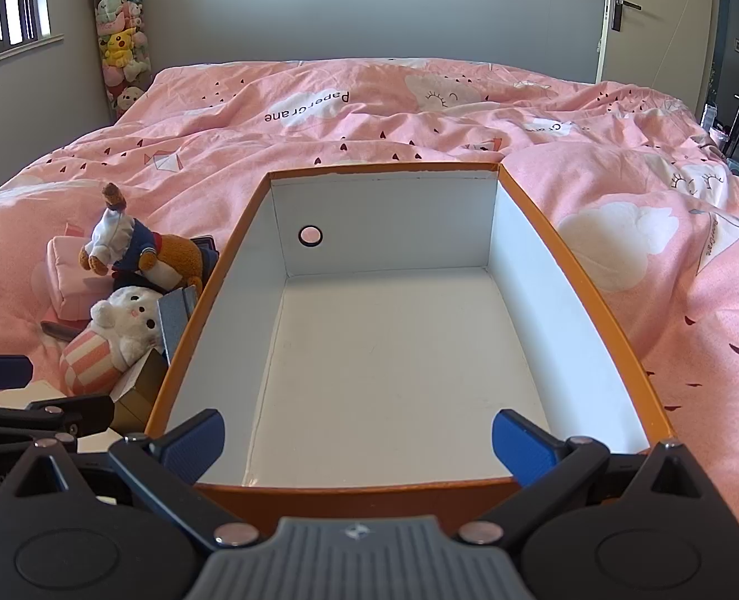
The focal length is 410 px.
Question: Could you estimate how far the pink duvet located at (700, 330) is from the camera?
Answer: Close to 27 cm.

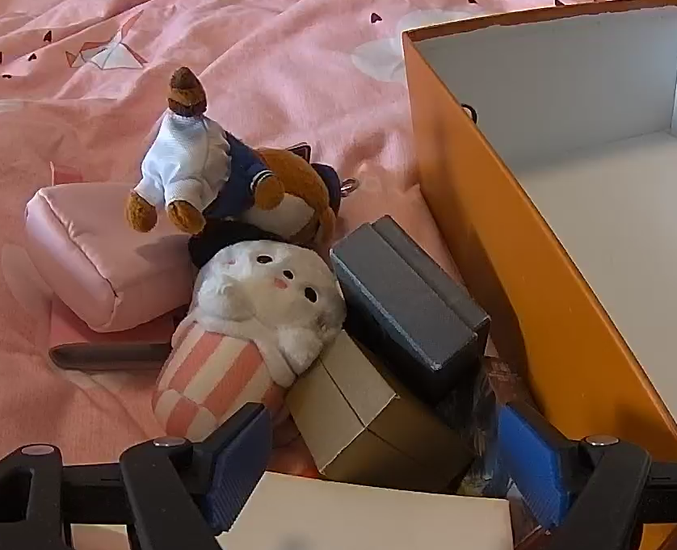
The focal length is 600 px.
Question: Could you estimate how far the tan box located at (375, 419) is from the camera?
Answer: Close to 23 cm.

